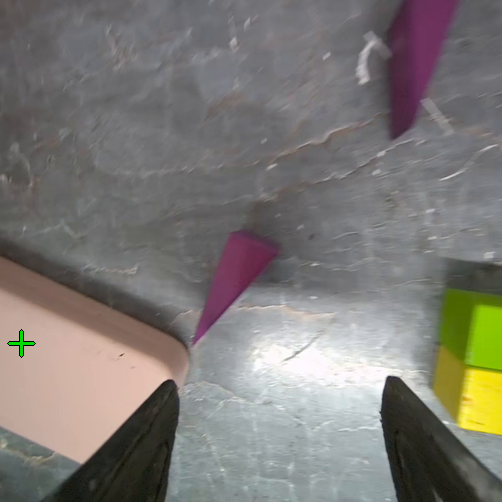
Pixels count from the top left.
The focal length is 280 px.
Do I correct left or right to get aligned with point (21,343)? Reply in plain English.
Hmm, left.
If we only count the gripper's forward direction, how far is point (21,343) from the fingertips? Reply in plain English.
Estimated 0.045 m.
